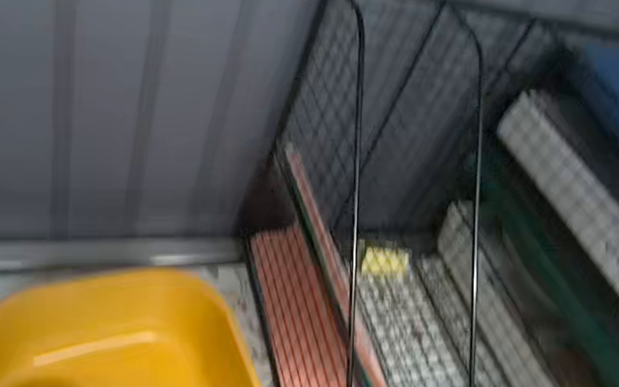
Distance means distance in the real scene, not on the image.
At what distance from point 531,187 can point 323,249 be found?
21.9 centimetres

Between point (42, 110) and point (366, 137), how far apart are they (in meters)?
0.255

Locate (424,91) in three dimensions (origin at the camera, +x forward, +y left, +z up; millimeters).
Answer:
(456, -96, 79)

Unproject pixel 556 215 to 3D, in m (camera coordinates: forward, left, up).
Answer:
(0.443, -0.201, -0.018)

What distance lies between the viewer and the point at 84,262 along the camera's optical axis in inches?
17.63

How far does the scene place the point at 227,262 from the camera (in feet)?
1.615

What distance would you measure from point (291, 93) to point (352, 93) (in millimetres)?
53

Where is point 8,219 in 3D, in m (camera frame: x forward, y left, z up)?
(0.432, 0.245, -0.020)

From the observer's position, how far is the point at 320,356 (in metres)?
0.404

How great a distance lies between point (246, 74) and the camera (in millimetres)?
404

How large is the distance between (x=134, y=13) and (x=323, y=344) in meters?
0.256

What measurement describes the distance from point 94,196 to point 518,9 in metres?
0.373

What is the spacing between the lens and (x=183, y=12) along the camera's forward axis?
1.167 ft

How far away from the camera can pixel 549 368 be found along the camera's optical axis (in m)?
0.451

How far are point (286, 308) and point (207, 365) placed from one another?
8.0 centimetres

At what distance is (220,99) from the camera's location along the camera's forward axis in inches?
16.26

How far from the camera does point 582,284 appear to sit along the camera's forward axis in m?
0.424

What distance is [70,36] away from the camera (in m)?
0.344
